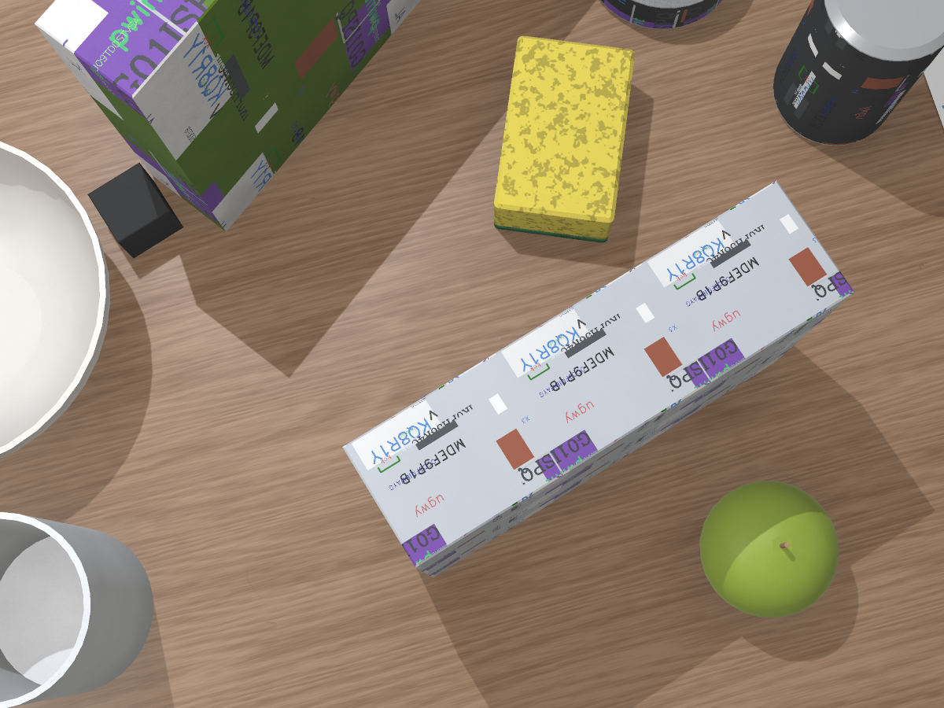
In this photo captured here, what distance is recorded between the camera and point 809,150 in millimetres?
727

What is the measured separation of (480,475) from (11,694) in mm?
261

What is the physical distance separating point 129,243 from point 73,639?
20.8cm

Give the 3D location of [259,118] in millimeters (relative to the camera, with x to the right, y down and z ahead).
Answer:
(-106, -118, 659)

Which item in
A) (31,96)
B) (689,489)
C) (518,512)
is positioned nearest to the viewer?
(518,512)

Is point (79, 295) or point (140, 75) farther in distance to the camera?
point (79, 295)

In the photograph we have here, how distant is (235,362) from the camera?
709mm

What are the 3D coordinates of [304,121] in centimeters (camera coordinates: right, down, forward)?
(-9.1, -12.6, 71.5)

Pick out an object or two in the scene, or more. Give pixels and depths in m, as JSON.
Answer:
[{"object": "sponge", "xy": [563, 139], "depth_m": 0.688}]

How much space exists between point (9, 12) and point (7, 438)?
25.0 cm

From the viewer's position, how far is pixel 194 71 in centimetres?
56.6

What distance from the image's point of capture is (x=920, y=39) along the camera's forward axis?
23.97 inches

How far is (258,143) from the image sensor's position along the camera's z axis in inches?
26.74

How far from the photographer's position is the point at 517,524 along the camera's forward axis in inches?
27.05

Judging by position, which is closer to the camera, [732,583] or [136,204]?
[732,583]

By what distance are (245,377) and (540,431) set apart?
8.97 inches

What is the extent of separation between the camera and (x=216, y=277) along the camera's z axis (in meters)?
0.718

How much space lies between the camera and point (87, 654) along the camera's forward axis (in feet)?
1.934
